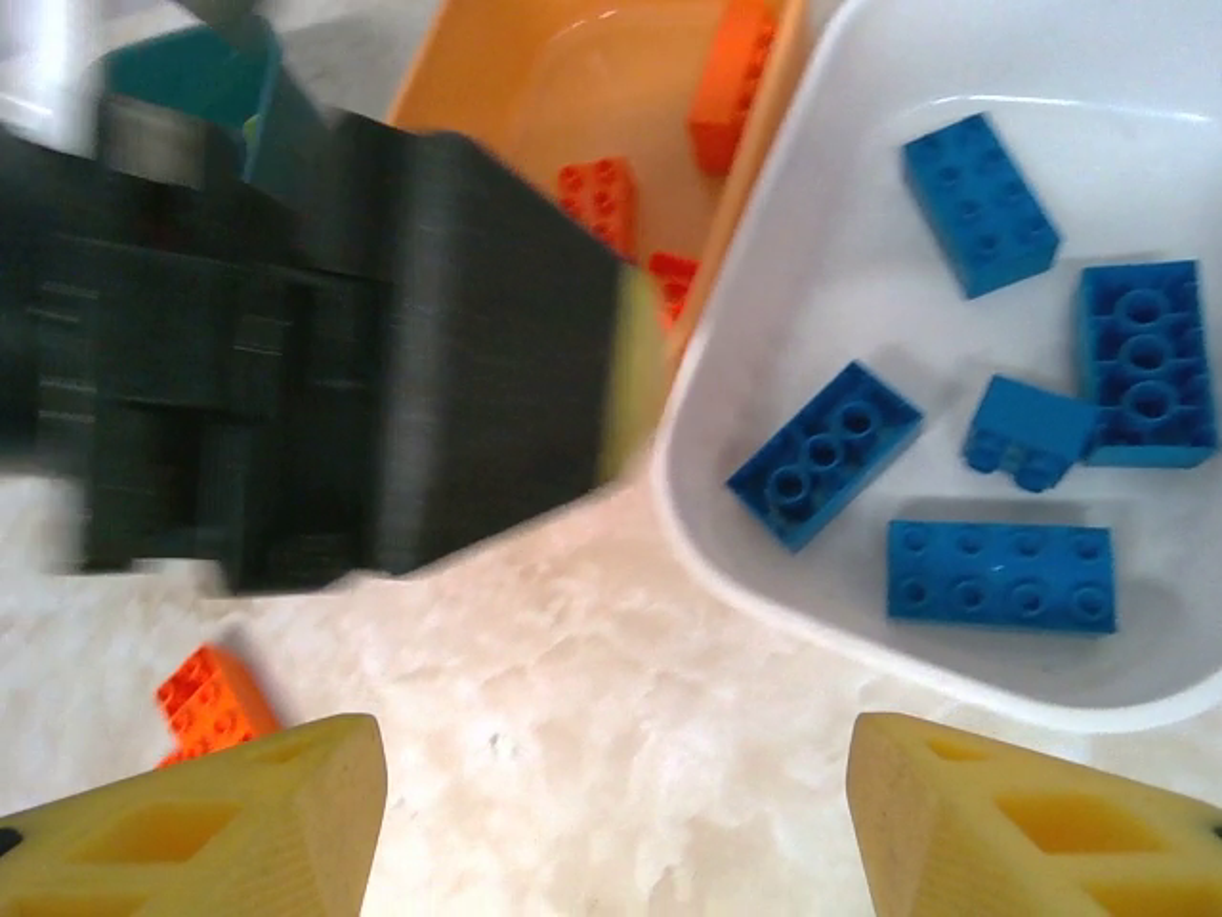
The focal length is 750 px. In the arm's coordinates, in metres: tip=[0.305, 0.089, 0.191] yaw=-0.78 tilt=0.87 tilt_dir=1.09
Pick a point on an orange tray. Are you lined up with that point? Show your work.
Orange tray: at (478, 77)
Where the gripper would land if lowered straight down: (791, 750)
Gap right in the picture ≈ -0.113 m
Gap up in the picture ≈ 0.299 m
Picture right, in the arm's axes = (cos(yaw), sin(yaw)) = (cos(-0.78), sin(-0.78)) = (0.711, -0.703)
Picture up, in the arm's axes = (-sin(yaw), cos(yaw)) = (0.703, 0.711)
Move = gap right · picture right + gap up · picture up = -0.113 · (0.711, -0.703) + 0.299 · (0.703, 0.711) = (0.130, 0.292) m
New position = tip + move = (0.305, 0.089) + (0.130, 0.292) = (0.435, 0.381) m
Distance to move = √(0.130² + 0.292²) = 0.320 m
Lined up (within 0.02 m)? 0.320 ≥ 0.02, so no
